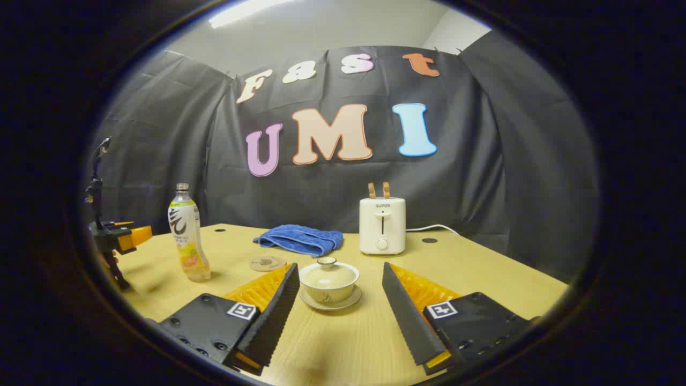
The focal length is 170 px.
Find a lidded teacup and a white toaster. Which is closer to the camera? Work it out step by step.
Lidded teacup: at (328, 280), depth ~ 21.9 cm
White toaster: at (381, 225), depth ~ 46.8 cm
Compare the depths: 21.9 < 46.8
Closer: lidded teacup
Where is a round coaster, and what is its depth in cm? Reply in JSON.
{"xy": [266, 264], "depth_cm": 38.4}
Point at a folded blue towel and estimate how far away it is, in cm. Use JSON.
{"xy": [300, 238], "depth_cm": 52.8}
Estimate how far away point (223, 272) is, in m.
0.298
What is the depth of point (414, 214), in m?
0.737
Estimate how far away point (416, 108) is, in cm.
71.6
